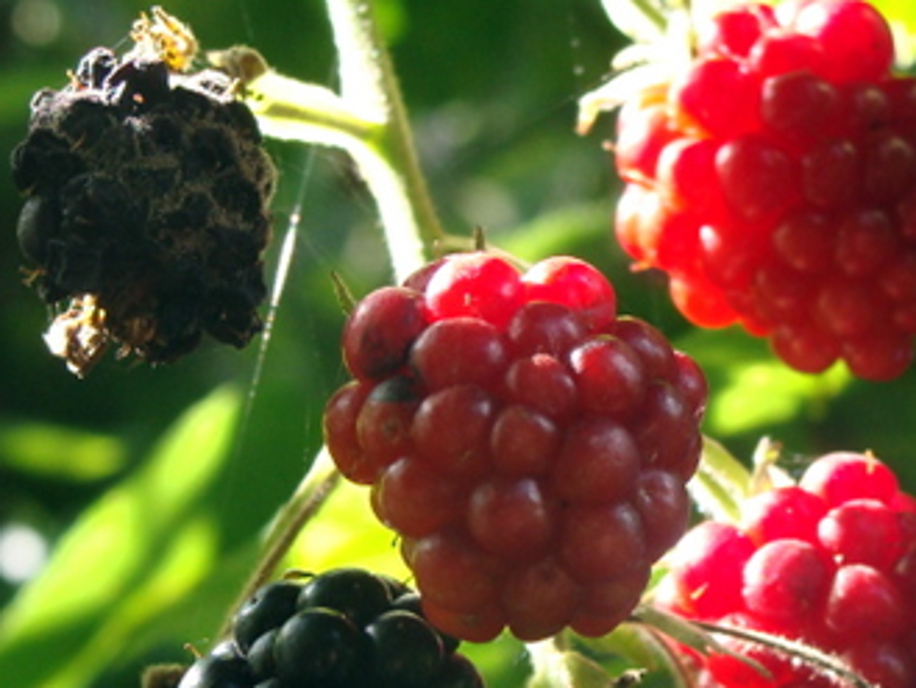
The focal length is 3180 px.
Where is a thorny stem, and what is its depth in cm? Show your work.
Location: (288, 530)
Edge pixels: (218, 636), (329, 460)
Size in pixels = sqrt((329 - 218)**2 + (636 - 460)**2) = 208 px
Actual size ~ 1.0 cm
Depth = focal length * actual size / size in pixels = 3180 * 1.0 / 208 = 15.3 cm
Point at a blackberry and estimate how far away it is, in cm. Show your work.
Location: (519, 441)
Edge pixels: (421, 268), (619, 622)
Size in pixels = sqrt((619 - 421)**2 + (622 - 268)**2) = 406 px
Actual size ~ 1.8 cm
Depth = focal length * actual size / size in pixels = 3180 * 1.8 / 406 = 14.1 cm
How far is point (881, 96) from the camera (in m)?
0.17
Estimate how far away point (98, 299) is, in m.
0.14
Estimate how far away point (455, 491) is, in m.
0.14
